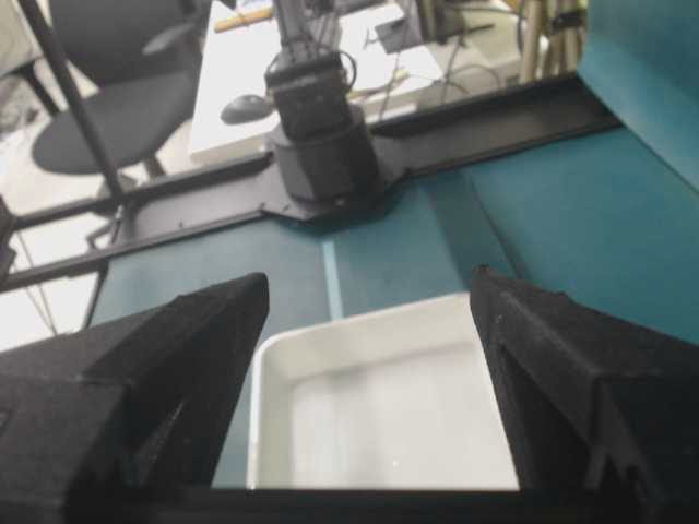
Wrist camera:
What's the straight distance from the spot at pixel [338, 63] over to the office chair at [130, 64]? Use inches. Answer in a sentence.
That's roughly 64.0 inches.
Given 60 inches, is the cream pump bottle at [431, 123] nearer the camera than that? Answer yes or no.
I don't see the cream pump bottle anywhere in the frame.
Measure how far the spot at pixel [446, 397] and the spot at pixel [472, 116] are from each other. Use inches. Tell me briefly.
~20.7 inches
